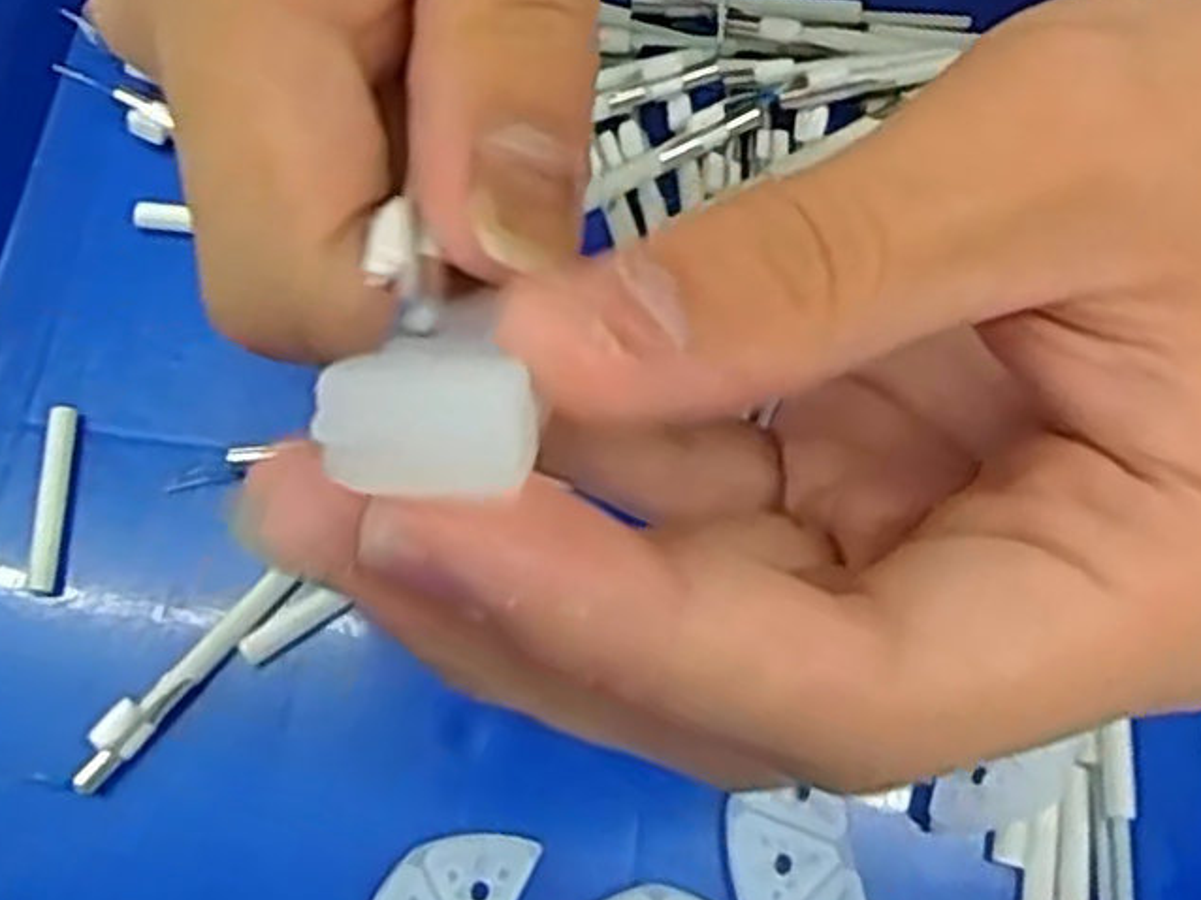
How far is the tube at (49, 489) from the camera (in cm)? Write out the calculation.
Edges: (65, 404), (41, 595)
Real size ≈ 3.5 cm
Size in pixels = √((65 − 41)² + (595 − 404)²) = 193 px
Focal length ≈ 1240 px
Distance from the camera = focal length × real size ÷ size in pixels = 1240 × 3.5 ÷ 193 = 22.5 cm
